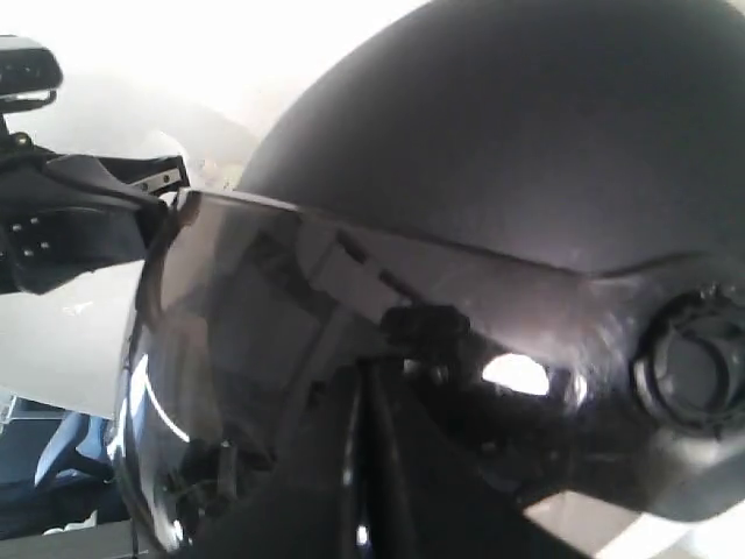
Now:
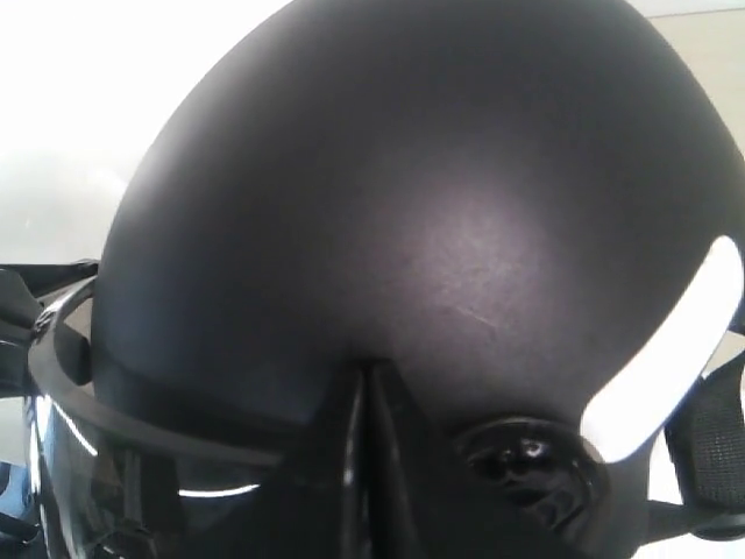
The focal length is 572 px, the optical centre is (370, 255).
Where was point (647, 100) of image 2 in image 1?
out of view
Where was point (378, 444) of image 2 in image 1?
on the gripper
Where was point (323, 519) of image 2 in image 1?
on the gripper
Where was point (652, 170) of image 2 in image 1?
out of view
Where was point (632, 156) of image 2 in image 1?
out of view
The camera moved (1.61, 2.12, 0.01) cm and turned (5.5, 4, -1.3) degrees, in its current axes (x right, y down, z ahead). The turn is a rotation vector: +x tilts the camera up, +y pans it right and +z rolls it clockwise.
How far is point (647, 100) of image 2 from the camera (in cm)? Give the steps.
Same point in image 1: out of view, so can't triangulate
Depth ≈ 13.5 cm
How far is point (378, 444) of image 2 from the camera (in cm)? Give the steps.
Same point in image 1: it moves with the camera, so can't triangulate
Depth ≈ 9.1 cm
